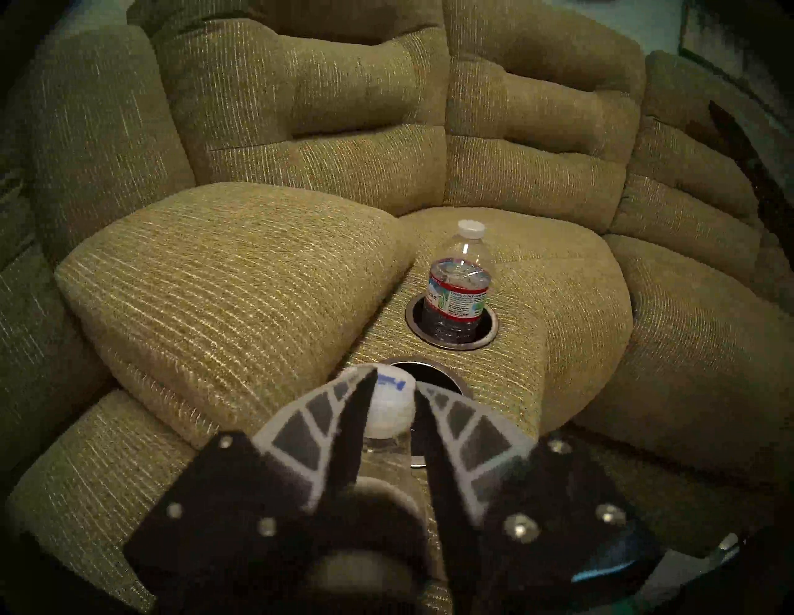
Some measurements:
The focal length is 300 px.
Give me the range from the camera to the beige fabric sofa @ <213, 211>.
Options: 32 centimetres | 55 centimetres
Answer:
32 centimetres
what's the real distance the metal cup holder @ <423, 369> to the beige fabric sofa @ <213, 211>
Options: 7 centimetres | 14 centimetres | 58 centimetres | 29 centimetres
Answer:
29 centimetres
